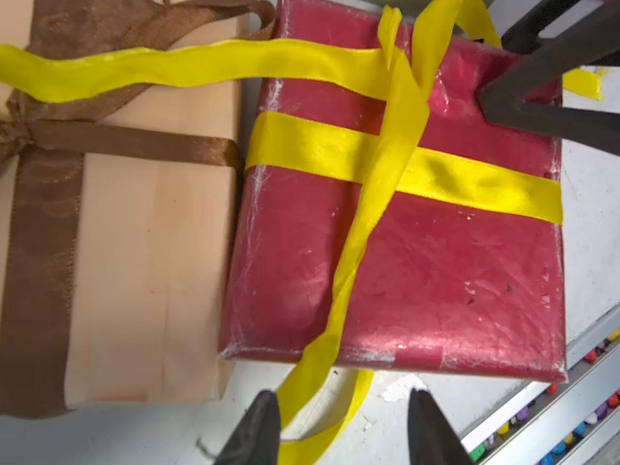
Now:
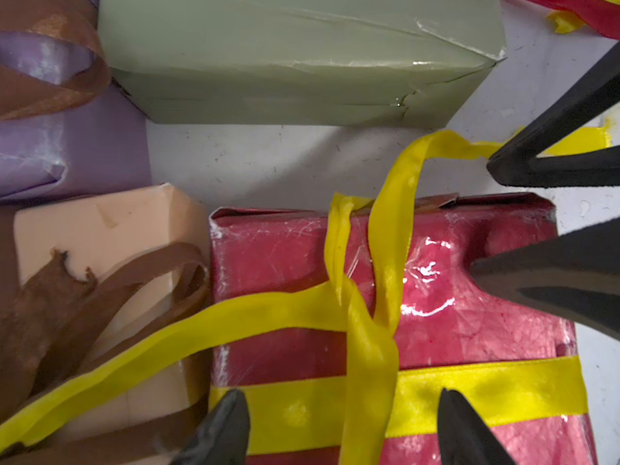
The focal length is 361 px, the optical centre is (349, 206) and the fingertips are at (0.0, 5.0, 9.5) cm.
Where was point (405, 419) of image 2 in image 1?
[416, 181]
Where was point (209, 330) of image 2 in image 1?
[270, 59]
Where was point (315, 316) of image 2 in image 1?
[360, 80]
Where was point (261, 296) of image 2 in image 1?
[319, 45]
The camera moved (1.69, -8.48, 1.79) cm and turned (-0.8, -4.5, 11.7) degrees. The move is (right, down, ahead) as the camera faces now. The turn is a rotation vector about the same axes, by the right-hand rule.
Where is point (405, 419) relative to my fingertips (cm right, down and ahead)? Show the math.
In image 1: (416, 181)
Lens distortion: small
With the camera's turn undone = (416, 181) rotated by (0.8, 4.5, -11.7) degrees = (439, 159)
Shift in y = 159 - 419 = -260 px
Pixels from centre = 159 - 206 = -47 px
Depth = (focal length * move down - pixels from centre * move ahead) / shift = (361 * (-8.48) - (-47) * 1.79) / (-260) = (-3061.28 - (-84.13)) / (-260) = -2977.15 / (-260) = 11.5 cm
Right of the camera: about 1.8 cm
Down from the camera: about 6.4 cm
Offset = (right, down, depth) - fingertips = (1.8, 6.4, 11.5) - (0.0, 5.0, 9.5) = (1.8, 1.4, 2.0) cm
Between the fingers? no
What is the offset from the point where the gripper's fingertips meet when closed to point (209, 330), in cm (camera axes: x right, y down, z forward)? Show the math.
In image 1: (270, 59)
Lens distortion: small
With the camera's turn undone = (270, 59) rotated by (0.8, 4.5, -11.7) degrees = (271, 72)
Shift in y = 72 - 330 = -258 px
Pixels from centre = 72 - 206 = -134 px
Depth = (focal length * move down - pixels from centre * move ahead) / shift = (361 * (-8.48) - (-134) * 1.79) / (-258) = (-3061.28 - (-239.86)) / (-258) = -2821.42 / (-258) = 10.9 cm
Right of the camera: about -4.2 cm
Down from the camera: about 3.5 cm
Offset = (right, down, depth) - fingertips = (-4.2, 3.5, 10.9) - (0.0, 5.0, 9.5) = (-4.2, -1.5, 1.4) cm
Between the fingers? no
